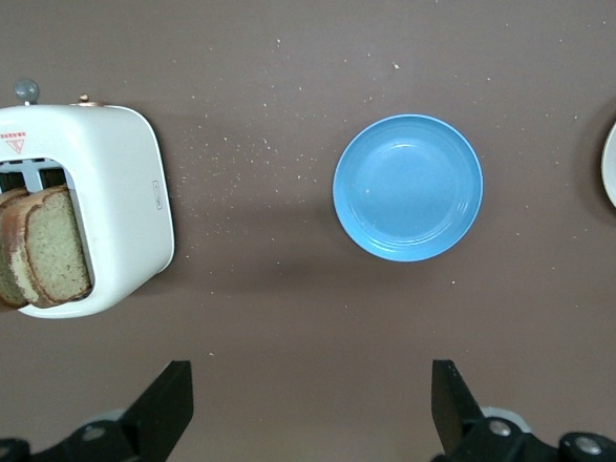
how far left or right do the fingers have to go to be in line with the bread near (43, 251)
I need it in m. 0.260 metres to the left
Report the horizontal and vertical correction that brings the gripper in line with the white toaster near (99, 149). I need it in m. 0.235 metres to the left / 0.106 metres up
Give the sideways, vertical and forward/back distances from the fingertips to the blue plate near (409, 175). I need it in m. 0.105 metres to the right / 0.080 metres up / 0.394 metres forward
Should the arm shift up or down, in the image from its camera, to be aimed at the bread near (43, 251)? up
How far in front of the tool tip does the bread near (43, 251) sit along the gripper's axis, ignoring sideways offset? I need it in m. roughly 0.204 metres
